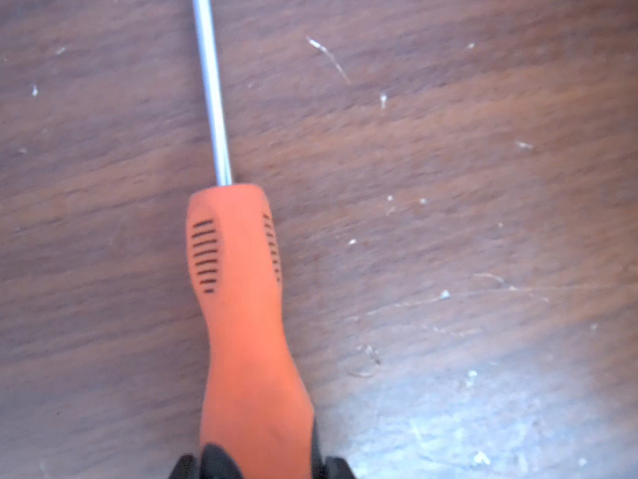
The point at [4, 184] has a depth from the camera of 8.6cm.
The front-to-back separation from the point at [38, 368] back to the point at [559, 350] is 2.5cm.
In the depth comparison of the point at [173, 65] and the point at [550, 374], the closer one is the point at [173, 65].
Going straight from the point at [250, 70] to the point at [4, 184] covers 7.3cm.
